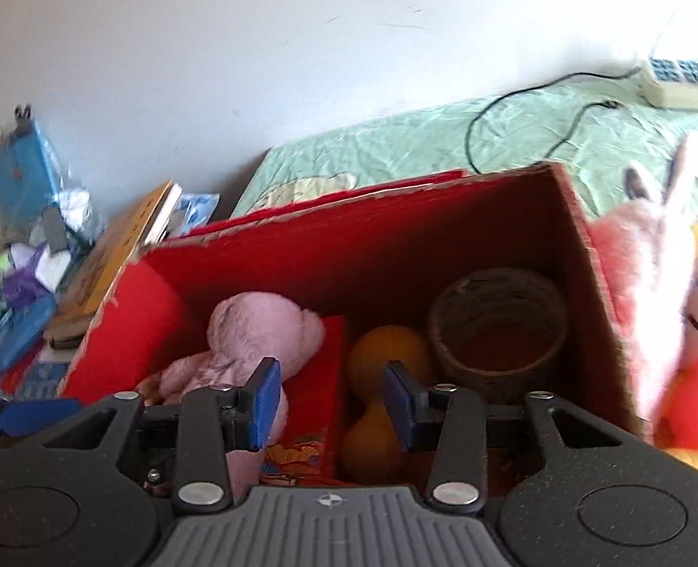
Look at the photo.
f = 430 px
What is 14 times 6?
14 times 6 is 84.
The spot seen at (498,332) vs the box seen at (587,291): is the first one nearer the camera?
No.
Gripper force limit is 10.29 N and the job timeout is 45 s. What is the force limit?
10.29 N
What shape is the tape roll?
It is a round, hollow ring.
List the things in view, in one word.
Box, plushes, tape, gripper, cable, cloth, wall
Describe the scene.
A black gripper with blue-tipped fingers is over an open red cardboard box. Inside are a pink plush, yellowish-orange rounded objects and a roll of tape. Around it are a pale green cloth with a black cable, a cluttered pile on the left and another pink plush on the right.
